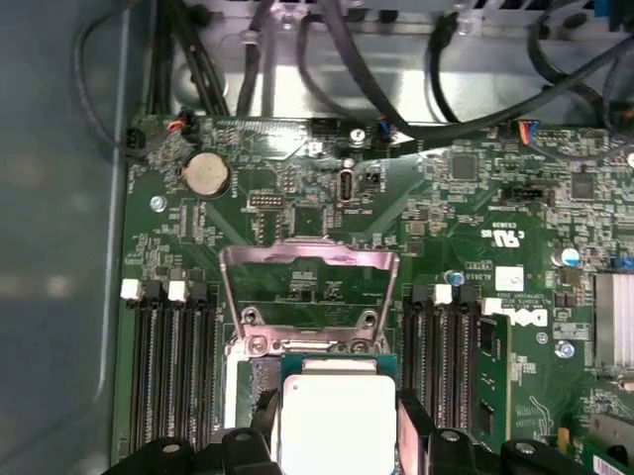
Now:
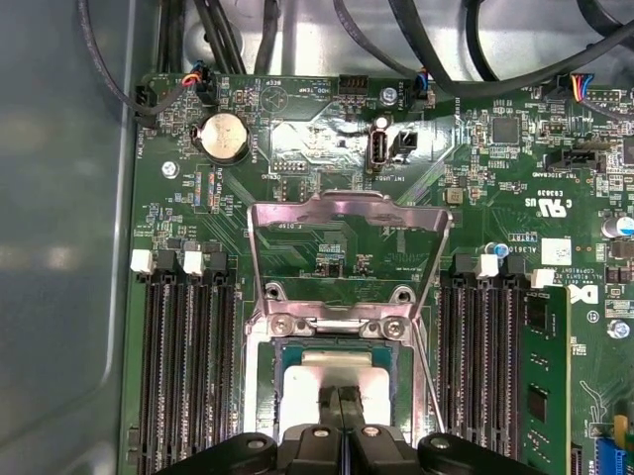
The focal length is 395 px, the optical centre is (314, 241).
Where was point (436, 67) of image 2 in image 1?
[394, 116]
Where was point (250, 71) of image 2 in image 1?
[232, 109]
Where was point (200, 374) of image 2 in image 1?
[184, 390]
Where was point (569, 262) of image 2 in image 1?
[521, 288]
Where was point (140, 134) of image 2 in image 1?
[130, 170]
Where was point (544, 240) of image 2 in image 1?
[498, 268]
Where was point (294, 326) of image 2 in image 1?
[269, 346]
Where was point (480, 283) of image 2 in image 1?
[436, 310]
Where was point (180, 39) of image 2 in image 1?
[168, 80]
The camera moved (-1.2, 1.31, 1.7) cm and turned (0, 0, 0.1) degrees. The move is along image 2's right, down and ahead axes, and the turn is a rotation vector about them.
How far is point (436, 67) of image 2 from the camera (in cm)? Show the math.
Same point in image 1: (394, 116)
Lens distortion: small
Corrected for the turn = (394, 116) rotated by (0, 0, -0.1) degrees = (394, 116)
Disparity in y = 116 − 67 = 49 px
Pixels from centre = 116 − 241 = -125 px
Depth = (focal length × move down − pixels from centre × move ahead) / disparity = (395 × 1.31 − (-125) × 1.7) / 49 = (517.45 − (-212.5)) / 49 = 729.95 / 49 = 14.9 cm
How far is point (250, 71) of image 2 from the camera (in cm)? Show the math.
Same point in image 1: (232, 109)
Lens distortion: small
Corrected for the turn = (232, 109) rotated by (0, 0, -0.1) degrees = (232, 109)
Disparity in y = 109 − 71 = 38 px
Pixels from centre = 109 − 241 = -132 px
Depth = (focal length × move down − pixels from centre × move ahead) / disparity = (395 × 1.31 − (-132) × 1.7) / 38 = (517.45 − (-224.4)) / 38 = 741.85 / 38 = 19.5 cm
